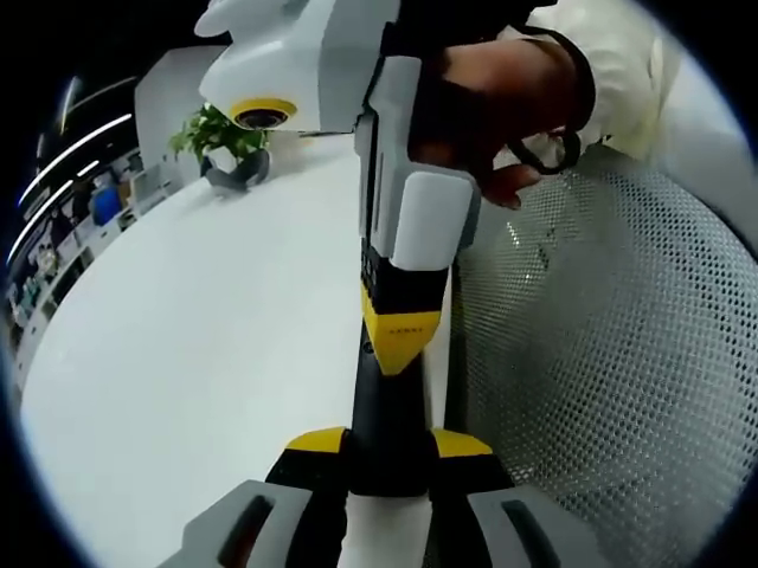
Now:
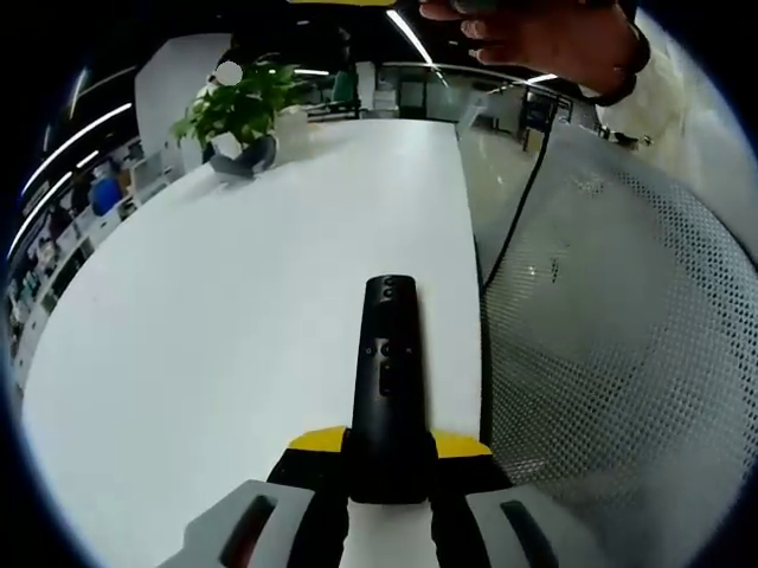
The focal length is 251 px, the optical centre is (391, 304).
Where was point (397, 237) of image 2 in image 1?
hidden
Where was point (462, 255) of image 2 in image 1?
hidden
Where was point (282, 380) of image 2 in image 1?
[265, 371]
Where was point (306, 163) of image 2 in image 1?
[298, 177]
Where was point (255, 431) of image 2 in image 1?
[238, 417]
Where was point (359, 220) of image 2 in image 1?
[344, 228]
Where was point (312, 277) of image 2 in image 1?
[297, 280]
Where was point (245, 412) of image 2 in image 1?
[231, 400]
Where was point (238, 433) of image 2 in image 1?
[223, 420]
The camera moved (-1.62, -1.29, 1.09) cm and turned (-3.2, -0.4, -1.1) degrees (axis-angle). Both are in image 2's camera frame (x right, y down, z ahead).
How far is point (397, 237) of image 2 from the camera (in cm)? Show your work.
In image 1: hidden, so can't triangulate
Depth ≈ 25.1 cm
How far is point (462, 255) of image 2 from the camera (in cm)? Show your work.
In image 1: hidden, so can't triangulate
Depth ≈ 22.9 cm
